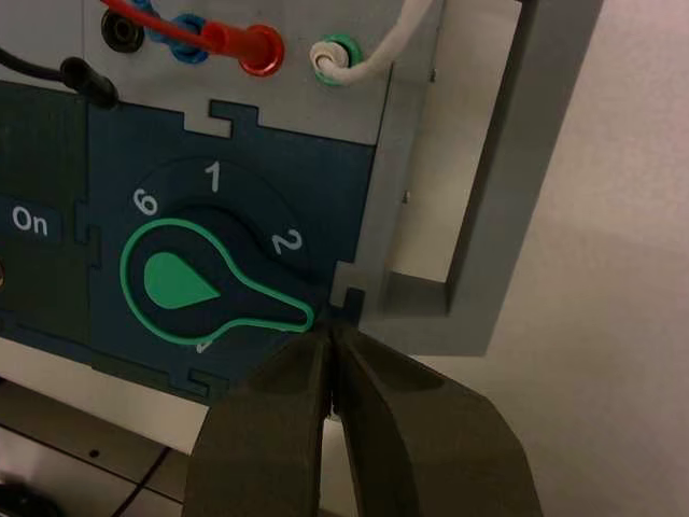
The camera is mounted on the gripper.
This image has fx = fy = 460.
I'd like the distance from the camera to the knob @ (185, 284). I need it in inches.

Approximately 5.6 inches.

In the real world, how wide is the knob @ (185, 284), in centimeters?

Roughly 5.2 centimeters.

